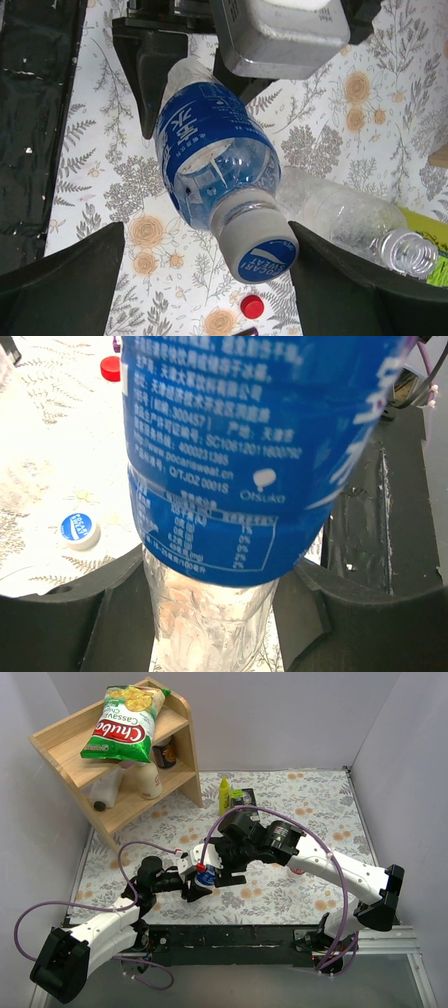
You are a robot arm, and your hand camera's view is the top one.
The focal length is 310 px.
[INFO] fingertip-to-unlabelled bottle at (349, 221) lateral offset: 0.12 m to the right
